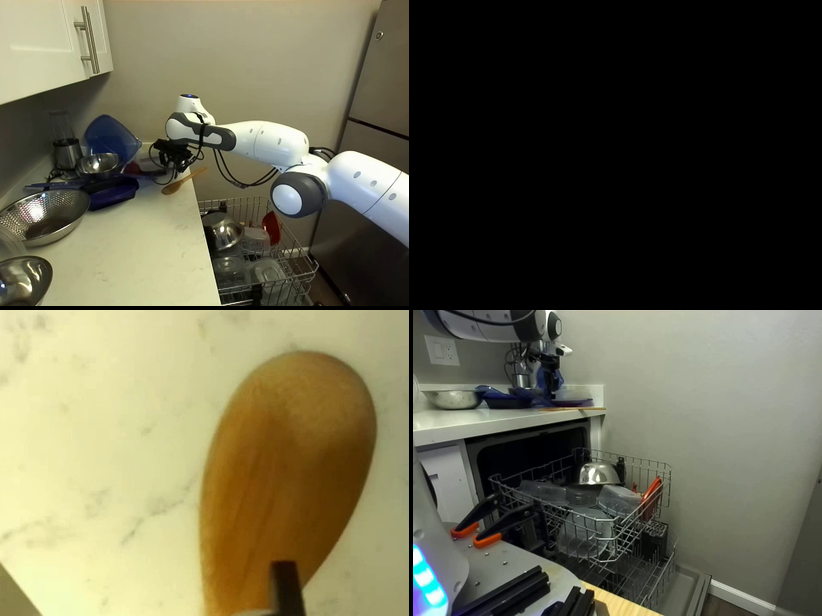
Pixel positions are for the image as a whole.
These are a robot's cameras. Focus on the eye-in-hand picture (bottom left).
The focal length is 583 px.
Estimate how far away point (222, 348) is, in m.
0.19
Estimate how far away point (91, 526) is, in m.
0.20
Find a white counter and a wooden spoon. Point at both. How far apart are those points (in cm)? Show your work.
White counter: pixel (70, 420), depth: about 18.5 cm
Wooden spoon: pixel (293, 444), depth: about 20.0 cm
Difference across the image: about 7.1 cm
Depth difference = 20.0 - 18.5 = 1.5 cm
Total distance = sqrt(difference across the image^2 + depth difference^2) = sqrt(7.1^2 + 1.5^2) = 7.3 cm
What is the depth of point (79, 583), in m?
0.21
